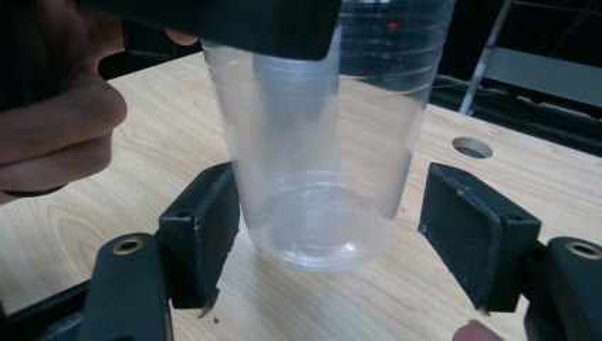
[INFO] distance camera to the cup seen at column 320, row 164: 8.0cm
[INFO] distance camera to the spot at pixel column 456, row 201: 8.4cm
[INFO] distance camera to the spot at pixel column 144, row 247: 6.4cm
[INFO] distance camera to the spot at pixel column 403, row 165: 8.8cm
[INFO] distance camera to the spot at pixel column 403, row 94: 7.2cm
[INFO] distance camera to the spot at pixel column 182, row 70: 57.4cm
